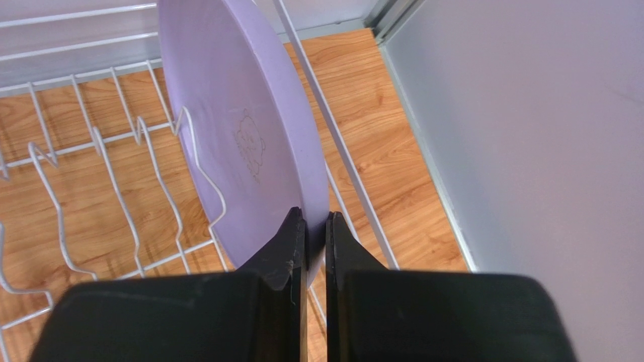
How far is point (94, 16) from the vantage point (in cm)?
23.1

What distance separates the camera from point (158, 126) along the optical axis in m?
0.278

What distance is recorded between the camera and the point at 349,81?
358mm

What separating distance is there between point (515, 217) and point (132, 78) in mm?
398

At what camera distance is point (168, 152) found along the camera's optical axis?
11.17 inches

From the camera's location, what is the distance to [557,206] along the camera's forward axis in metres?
0.297

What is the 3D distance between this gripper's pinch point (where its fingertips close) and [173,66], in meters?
0.163

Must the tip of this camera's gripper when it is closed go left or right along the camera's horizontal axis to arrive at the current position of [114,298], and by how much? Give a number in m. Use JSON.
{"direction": "left", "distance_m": 0.020}

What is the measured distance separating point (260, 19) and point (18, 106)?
25.1cm

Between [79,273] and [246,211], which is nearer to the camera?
[246,211]

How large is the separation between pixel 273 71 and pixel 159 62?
229 mm

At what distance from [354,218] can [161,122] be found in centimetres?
20.4

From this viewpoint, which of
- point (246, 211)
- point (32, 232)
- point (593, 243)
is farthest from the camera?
point (593, 243)

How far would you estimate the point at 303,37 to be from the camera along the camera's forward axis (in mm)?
360

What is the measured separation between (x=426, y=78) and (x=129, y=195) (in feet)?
1.105

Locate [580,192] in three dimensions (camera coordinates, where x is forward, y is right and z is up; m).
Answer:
(0.275, 0.225, -0.011)

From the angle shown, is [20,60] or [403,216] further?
[403,216]

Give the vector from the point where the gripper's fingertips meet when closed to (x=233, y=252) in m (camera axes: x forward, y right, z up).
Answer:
(0.102, -0.065, -0.039)

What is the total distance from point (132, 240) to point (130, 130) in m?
0.093

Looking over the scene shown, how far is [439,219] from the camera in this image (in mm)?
367

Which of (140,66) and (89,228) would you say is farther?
(140,66)

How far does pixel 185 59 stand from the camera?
208 mm

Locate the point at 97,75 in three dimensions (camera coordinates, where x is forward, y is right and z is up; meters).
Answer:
(0.272, -0.187, 0.089)

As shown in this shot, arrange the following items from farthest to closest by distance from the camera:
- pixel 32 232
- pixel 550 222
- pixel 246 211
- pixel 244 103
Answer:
pixel 550 222
pixel 32 232
pixel 246 211
pixel 244 103

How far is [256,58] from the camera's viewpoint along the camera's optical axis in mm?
113

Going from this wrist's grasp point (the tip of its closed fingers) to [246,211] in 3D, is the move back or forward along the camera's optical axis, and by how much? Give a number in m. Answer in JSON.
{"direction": "forward", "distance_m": 0.070}

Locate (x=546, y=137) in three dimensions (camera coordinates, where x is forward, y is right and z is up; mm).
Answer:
(285, 203, 38)
